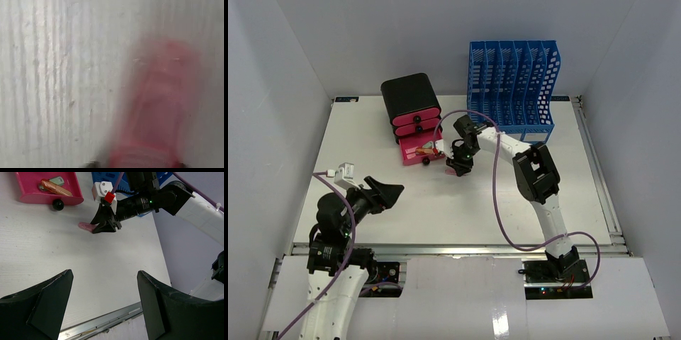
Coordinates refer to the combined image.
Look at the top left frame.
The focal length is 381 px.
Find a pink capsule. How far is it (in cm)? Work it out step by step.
Position in the image: (144, 146)
Edges: (116, 140), (178, 156)
Span in the image = sqrt((178 - 116)^2 + (156 - 140)^2) = 64 px
True span: about 2.4 cm
Distance from the camera = focal length * true span / span in the image = 381 * 2.4 / 64 = 14.3 cm
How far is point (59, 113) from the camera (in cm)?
14.3
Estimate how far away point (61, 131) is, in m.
0.14
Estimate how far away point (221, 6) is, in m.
0.13
